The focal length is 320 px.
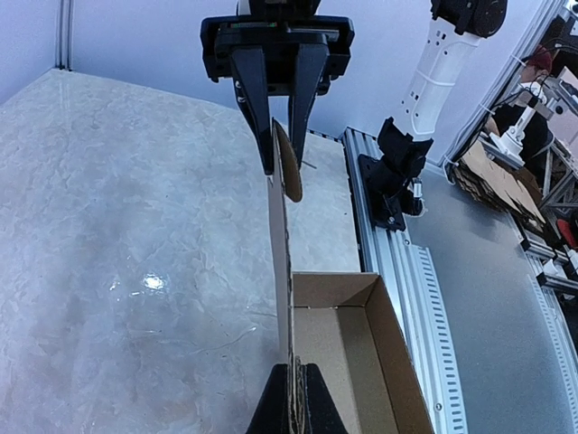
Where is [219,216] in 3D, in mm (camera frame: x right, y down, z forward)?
(-96, -1, 426)

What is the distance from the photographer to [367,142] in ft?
2.392

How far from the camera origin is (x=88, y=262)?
12.26 inches

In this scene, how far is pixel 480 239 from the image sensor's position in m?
0.627

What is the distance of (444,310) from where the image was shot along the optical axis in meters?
0.446

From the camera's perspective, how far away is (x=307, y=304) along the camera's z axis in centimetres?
30.8

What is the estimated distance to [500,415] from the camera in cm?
33.8

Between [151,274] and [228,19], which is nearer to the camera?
[228,19]

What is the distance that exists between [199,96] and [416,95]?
48.7 cm

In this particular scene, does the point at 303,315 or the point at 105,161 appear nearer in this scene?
the point at 303,315

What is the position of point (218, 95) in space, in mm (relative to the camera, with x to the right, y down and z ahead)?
(-165, -281, 686)

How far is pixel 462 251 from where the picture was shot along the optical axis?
22.43 inches

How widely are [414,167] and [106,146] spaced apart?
0.508 m

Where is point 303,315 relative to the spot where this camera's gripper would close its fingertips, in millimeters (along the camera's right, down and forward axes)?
(12, 45, 210)

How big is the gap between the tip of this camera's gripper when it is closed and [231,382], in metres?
0.231

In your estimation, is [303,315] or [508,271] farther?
[508,271]

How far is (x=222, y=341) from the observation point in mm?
313

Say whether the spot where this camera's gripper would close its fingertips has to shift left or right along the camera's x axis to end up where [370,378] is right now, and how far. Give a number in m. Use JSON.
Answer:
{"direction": "right", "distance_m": 0.072}

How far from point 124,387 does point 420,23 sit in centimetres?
78.2

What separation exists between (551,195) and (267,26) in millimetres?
3706

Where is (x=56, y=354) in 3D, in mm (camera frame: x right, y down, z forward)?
(-228, 134, 233)

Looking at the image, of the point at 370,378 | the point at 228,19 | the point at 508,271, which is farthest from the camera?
the point at 508,271

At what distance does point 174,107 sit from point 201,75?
135 mm

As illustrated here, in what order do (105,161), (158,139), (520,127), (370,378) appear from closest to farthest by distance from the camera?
(370,378)
(105,161)
(158,139)
(520,127)

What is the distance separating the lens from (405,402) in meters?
0.225

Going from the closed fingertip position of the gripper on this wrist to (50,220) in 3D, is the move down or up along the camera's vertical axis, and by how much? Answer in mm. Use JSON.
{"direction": "up", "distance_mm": 48}

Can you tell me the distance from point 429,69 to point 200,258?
40.2 cm
